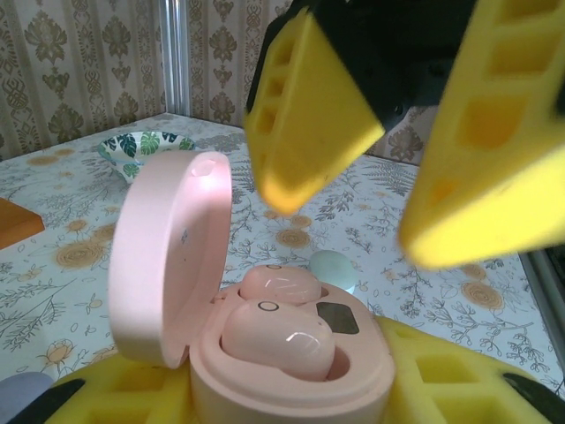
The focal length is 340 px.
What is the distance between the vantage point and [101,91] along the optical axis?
64.9 centimetres

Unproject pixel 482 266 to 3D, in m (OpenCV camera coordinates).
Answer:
(0.222, 0.061, 0.385)

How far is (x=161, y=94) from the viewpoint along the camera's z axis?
80.3 cm

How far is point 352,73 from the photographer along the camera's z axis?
0.12m

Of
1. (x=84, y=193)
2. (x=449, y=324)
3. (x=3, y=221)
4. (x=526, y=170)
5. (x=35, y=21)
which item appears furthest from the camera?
(x=35, y=21)

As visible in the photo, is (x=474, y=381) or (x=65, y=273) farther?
(x=65, y=273)

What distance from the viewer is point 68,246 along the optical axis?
1.129 ft

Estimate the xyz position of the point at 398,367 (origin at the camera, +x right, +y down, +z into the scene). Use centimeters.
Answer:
(2.1, 2.8, 6.3)

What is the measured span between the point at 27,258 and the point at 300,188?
0.33 meters

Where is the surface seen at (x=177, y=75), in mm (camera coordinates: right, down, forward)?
(-251, -319, 797)

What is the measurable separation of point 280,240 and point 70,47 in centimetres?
50.2

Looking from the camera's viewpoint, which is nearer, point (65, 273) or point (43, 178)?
point (65, 273)

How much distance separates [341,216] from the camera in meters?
0.45

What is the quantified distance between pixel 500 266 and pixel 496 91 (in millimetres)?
394

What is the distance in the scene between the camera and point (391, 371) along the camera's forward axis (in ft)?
0.20

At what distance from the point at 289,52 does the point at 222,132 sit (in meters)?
0.63

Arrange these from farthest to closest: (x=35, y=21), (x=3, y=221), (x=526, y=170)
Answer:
(x=35, y=21) > (x=3, y=221) > (x=526, y=170)

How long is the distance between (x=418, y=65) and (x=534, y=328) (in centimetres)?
29.6

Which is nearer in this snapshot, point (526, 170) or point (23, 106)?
point (526, 170)

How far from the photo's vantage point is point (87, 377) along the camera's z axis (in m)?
0.06

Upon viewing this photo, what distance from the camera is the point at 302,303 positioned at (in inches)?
3.29

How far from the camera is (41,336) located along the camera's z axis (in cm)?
25.1

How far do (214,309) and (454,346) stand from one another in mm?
51
